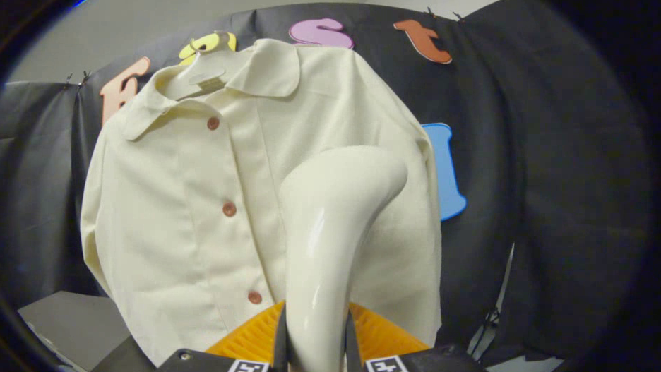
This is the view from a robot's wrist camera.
how much farther the hanging shirt located at (179, 224) is than the steamer located at (328, 238): 75 millimeters
how much farther the spot at pixel (316, 68) is than the spot at pixel (155, 221): 59 millimeters
greater camera distance (the spot at pixel (238, 260), the spot at pixel (418, 188)): the spot at pixel (418, 188)
3D distance between the hanging shirt located at (179, 224) and the steamer located at (328, 238): 167 millimeters
the spot at pixel (386, 258) camera distance: 216 millimeters
viewer distance to the spot at pixel (411, 286): 211 millimeters
measured depth of the spot at pixel (179, 218): 192 millimeters
